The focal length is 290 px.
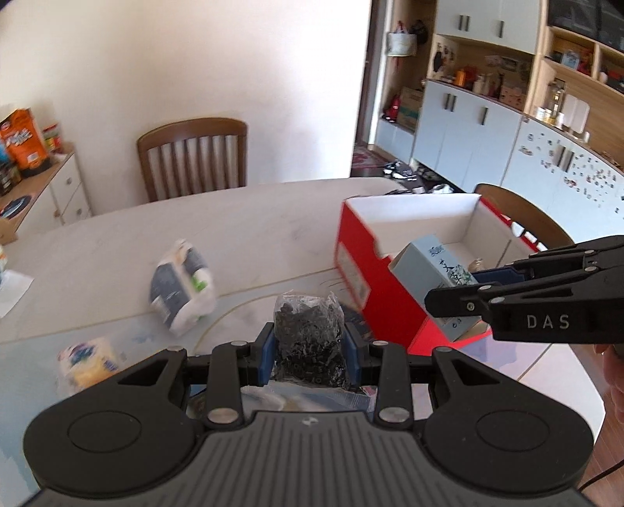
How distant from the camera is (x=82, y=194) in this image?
0.908 m

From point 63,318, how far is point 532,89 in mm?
2400

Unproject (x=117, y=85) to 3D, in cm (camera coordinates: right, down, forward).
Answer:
(-72.3, -65.6, 77.5)

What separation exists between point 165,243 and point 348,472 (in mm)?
492

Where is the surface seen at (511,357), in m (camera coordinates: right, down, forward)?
(0.290, 0.140, 0.326)

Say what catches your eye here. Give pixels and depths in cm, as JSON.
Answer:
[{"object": "yellow-blue packet", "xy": [88, 362], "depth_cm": 23.2}, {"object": "pale table", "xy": [242, 230], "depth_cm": 50.0}, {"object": "tissue pack", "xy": [183, 288], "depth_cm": 31.7}]

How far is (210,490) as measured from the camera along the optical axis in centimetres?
3.7

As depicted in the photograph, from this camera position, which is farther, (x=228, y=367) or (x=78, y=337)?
(x=78, y=337)

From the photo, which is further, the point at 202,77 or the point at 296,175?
the point at 296,175

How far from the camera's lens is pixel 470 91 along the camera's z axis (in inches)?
67.99

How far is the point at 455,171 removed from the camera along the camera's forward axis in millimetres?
2127

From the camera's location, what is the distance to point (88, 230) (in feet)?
1.548

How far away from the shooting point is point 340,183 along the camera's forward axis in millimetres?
673

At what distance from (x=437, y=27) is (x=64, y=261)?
2.824 metres

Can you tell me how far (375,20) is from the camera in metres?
2.217

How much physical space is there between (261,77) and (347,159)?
0.620m

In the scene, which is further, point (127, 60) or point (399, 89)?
point (399, 89)

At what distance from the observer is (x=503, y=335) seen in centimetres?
11.0
